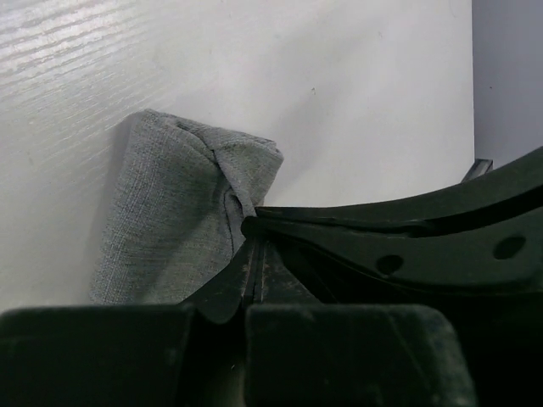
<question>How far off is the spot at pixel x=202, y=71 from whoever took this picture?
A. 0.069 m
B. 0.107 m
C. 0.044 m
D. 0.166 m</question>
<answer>D.</answer>
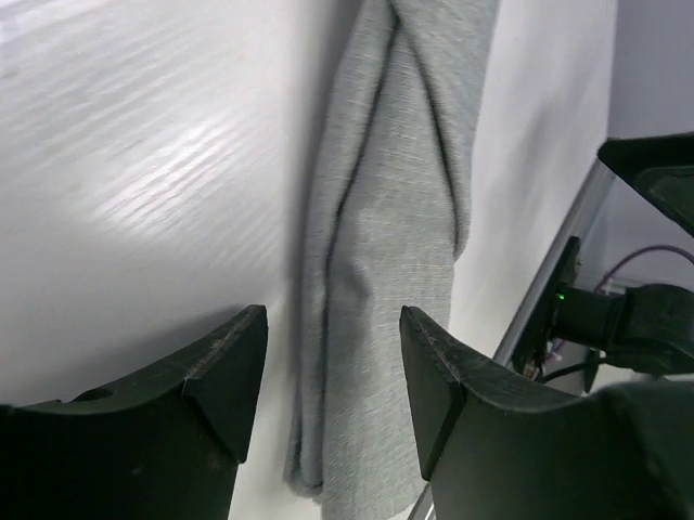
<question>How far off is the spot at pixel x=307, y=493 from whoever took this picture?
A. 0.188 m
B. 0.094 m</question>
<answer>A.</answer>
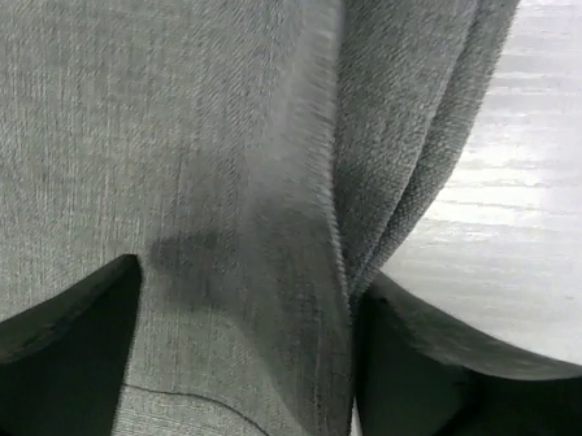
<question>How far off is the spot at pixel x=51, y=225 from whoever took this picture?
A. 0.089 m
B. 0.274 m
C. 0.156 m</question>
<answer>C.</answer>
